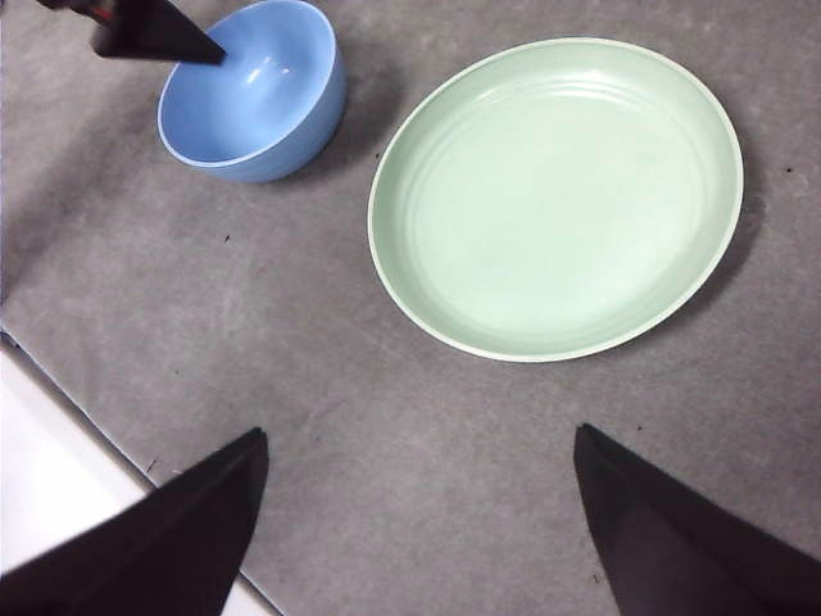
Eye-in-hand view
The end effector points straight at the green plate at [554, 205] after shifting three inches right and zero inches up.
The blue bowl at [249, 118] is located fifteen inches from the end effector's fingertips.
